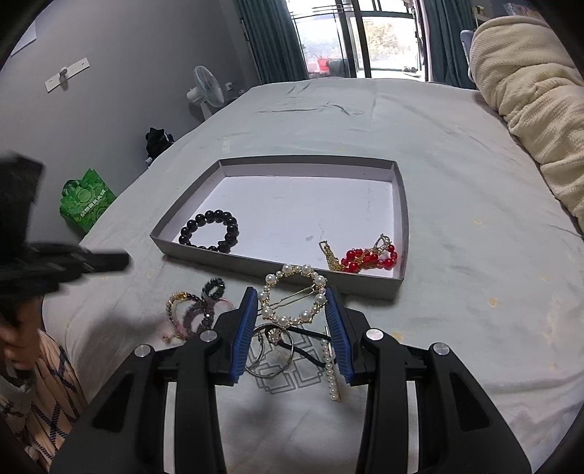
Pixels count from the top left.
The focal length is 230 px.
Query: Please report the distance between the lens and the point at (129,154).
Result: About 45.8 inches
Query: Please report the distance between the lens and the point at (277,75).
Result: About 74.0 inches
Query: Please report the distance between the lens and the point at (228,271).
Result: About 9.3 inches
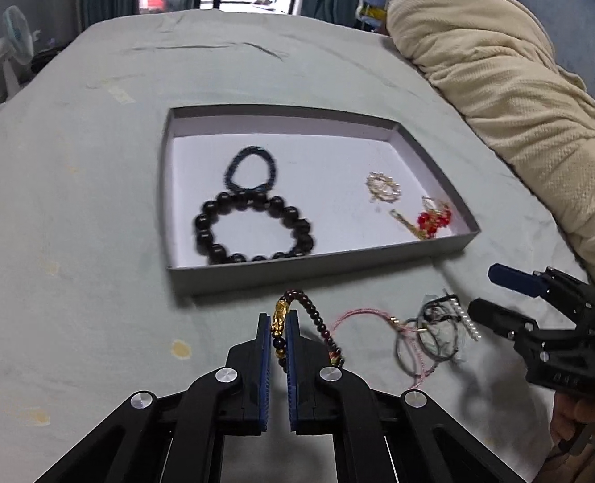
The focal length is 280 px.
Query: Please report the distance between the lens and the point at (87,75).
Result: About 12.4 inches
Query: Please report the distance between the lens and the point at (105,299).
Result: About 5.8 inches
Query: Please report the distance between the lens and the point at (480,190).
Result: About 14.4 inches
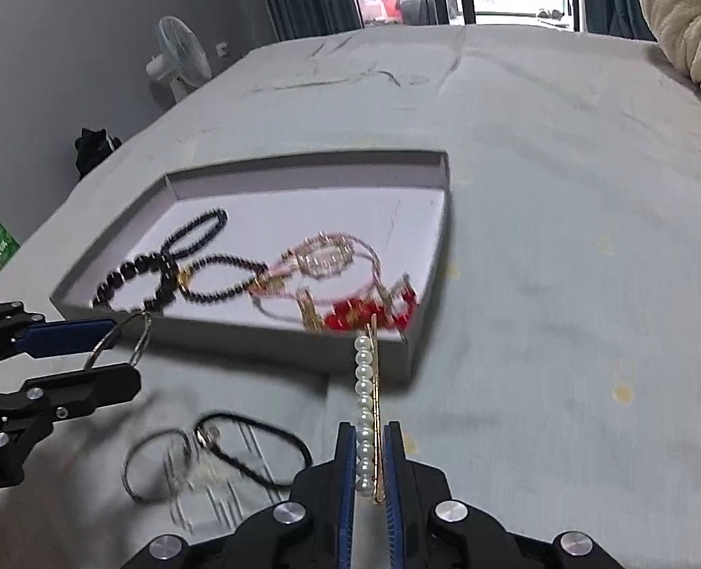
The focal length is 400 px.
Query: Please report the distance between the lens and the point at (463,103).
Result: About 17.6 inches
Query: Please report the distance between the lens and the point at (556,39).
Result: About 25.6 inches
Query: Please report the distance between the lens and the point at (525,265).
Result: About 9.2 inches
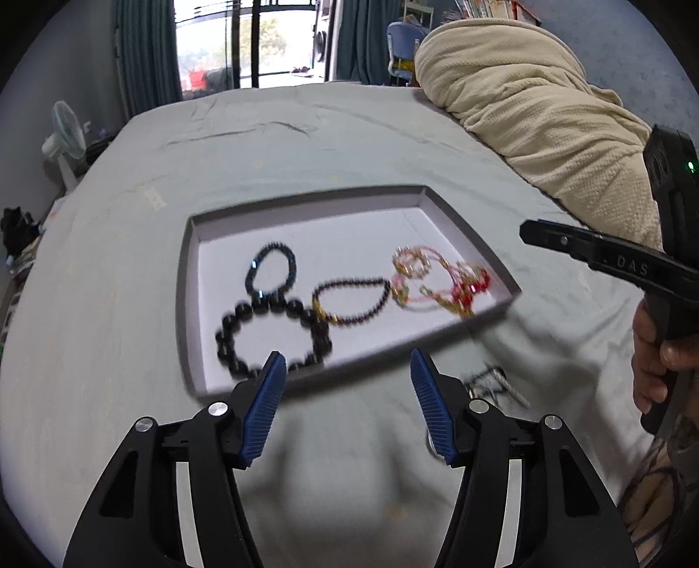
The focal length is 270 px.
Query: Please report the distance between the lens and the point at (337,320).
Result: About 8.5 inches
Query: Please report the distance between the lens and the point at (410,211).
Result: About 13.2 inches
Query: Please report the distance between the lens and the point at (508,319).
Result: About 9.7 inches
